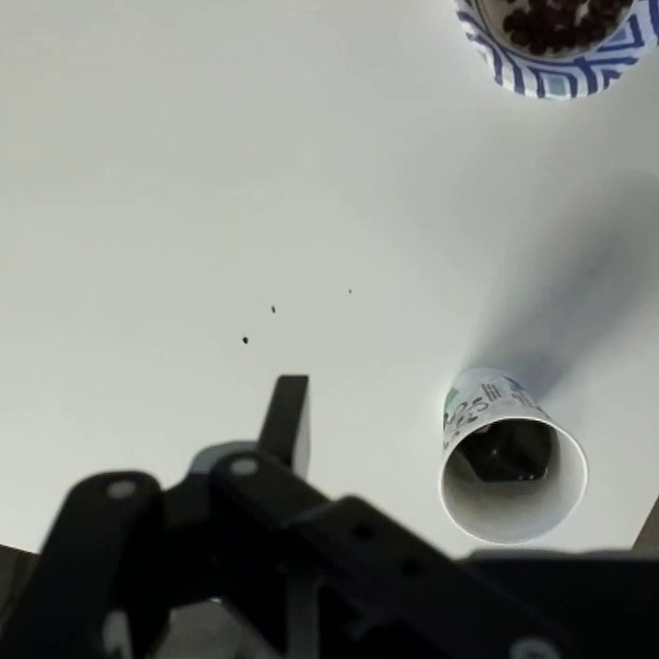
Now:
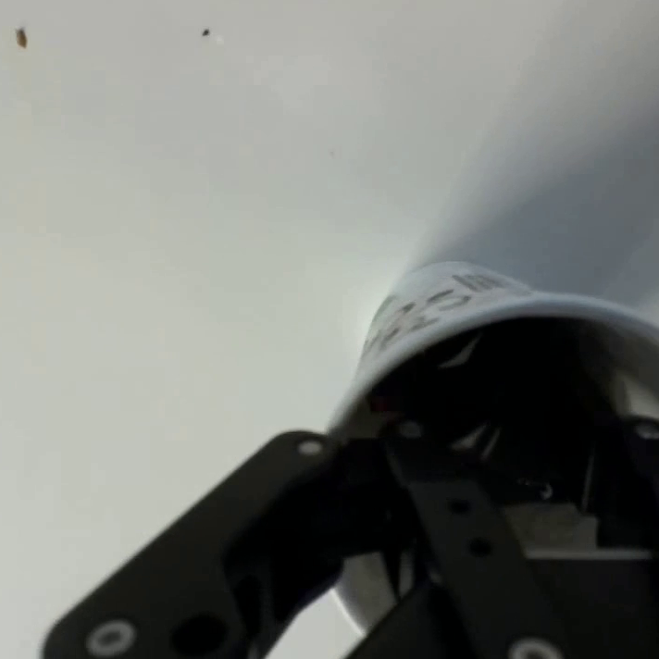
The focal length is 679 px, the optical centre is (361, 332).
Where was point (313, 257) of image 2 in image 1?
[412, 373]
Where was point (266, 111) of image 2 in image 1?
[381, 316]
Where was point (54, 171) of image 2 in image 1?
[292, 359]
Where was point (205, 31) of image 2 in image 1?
[349, 290]
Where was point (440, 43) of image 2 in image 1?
[452, 273]
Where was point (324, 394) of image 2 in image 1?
[429, 433]
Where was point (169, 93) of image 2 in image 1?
[338, 318]
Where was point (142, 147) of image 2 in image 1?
[329, 342]
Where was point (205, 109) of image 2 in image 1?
[354, 321]
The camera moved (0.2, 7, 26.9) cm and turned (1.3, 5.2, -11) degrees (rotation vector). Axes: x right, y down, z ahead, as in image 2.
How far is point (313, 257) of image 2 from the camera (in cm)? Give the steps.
Same point in image 1: (412, 373)
Lens distortion: small
Without the rotation = (412, 373) rotated by (-1.3, -5.2, 11) degrees = (340, 391)
Disparity in y = 391 - 257 = 134 px
Pixels from centre = 391 - 332 = 59 px
Depth = (focal length × move down - pixels from centre × move ahead) / disparity = (679 × 7 - 59 × 26.9) / 134 = (4753 - 1587.1) / 134 = 3165.9 / 134 = 23.6 cm
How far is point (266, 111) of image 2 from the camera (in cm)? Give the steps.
Same point in image 1: (381, 316)
Lens distortion: small
Without the rotation = (381, 316) rotated by (-1.3, -5.2, 11) degrees = (321, 330)
Disparity in y = 330 - 111 = 219 px
Pixels from centre = 330 - 332 = -2 px
Depth = (focal length × move down - pixels from centre × move ahead) / disparity = (679 × 7 - (-2) × 26.9) / 219 = (4753 - (-53.8)) / 219 = 4806.8 / 219 = 21.9 cm
